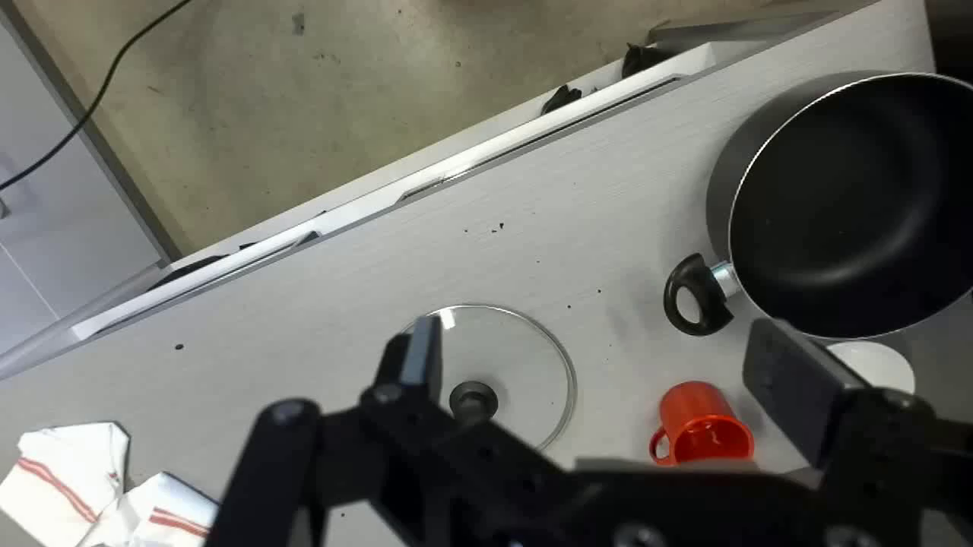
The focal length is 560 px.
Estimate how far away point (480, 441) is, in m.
0.094
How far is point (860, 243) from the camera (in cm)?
60.5
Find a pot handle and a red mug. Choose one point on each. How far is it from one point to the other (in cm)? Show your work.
Pot handle: pixel (690, 276), depth ≈ 53.3 cm
Red mug: pixel (704, 430), depth ≈ 66.4 cm
Gap across the image ≈ 19.5 cm
Depth gap = 66.4 − 53.3 = 13.1 cm
Total distance = √(gap across the image² + depth gap²) = √(19.5² + 13.1²) = 23.5 cm
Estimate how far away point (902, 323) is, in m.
0.539
